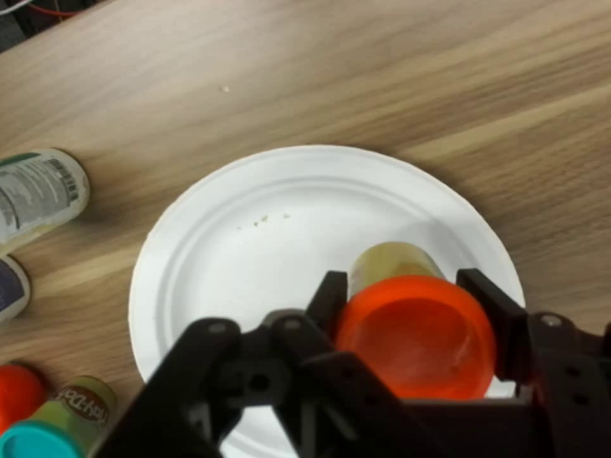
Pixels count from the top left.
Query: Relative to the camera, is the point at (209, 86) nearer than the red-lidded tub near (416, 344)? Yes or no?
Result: no
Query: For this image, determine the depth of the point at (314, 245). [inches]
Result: Somewhere near 10.3 inches.
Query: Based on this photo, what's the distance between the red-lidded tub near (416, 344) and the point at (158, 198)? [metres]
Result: It comes to 0.178 metres.
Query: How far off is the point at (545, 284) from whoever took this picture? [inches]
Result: 10.0 inches or so.
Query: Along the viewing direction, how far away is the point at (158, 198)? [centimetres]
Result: Around 26.6 centimetres.
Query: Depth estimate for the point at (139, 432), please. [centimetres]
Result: Around 8.5 centimetres.
